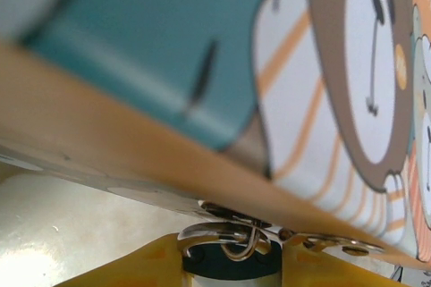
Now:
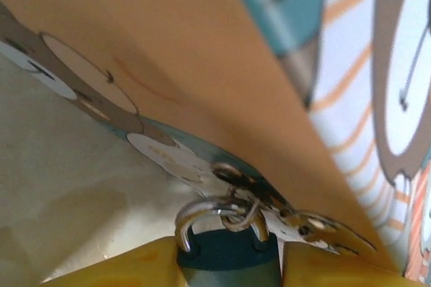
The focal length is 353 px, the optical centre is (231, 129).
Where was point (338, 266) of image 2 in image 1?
on the gripper
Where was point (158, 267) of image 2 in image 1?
on the gripper
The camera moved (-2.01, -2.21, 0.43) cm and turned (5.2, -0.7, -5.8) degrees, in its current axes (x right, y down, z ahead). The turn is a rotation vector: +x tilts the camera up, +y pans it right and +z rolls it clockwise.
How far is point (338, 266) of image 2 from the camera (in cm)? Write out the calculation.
Same point in image 1: it moves with the camera, so can't triangulate
Depth by eye ≈ 7.5 cm
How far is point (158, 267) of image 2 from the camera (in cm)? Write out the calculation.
Same point in image 1: it moves with the camera, so can't triangulate
Depth by eye ≈ 7.4 cm
